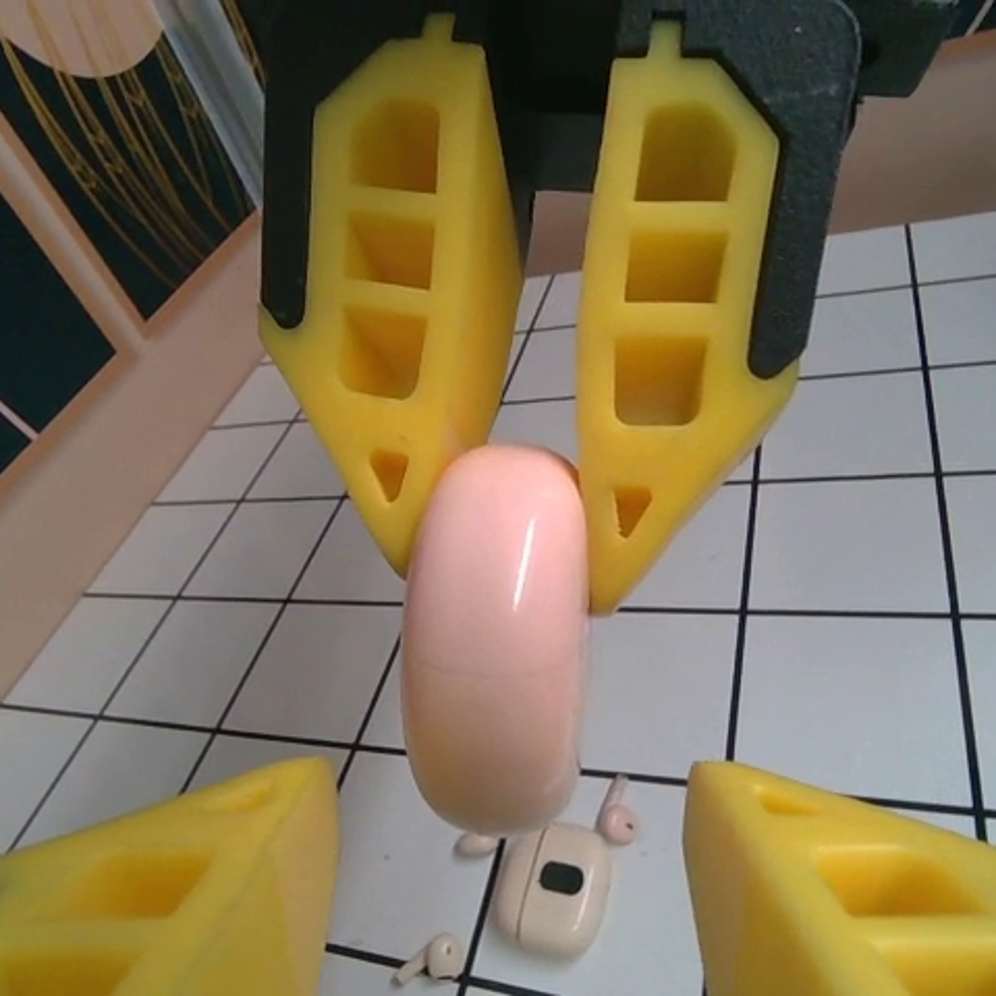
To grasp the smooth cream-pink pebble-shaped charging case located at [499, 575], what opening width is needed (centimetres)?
2.0
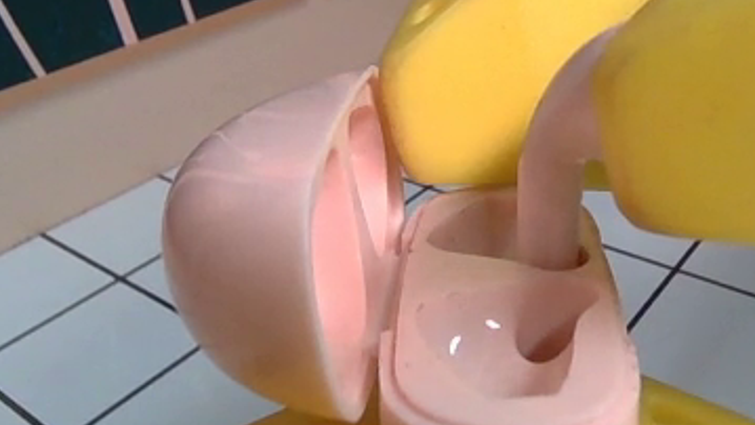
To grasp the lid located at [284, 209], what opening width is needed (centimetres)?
2.3
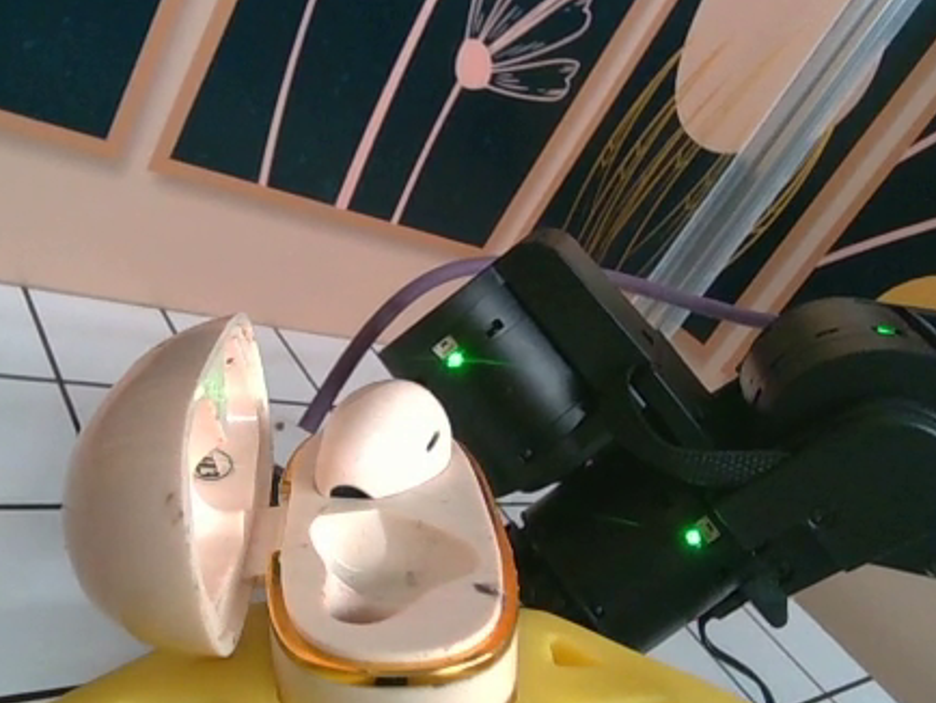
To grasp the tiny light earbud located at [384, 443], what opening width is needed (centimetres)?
1.4
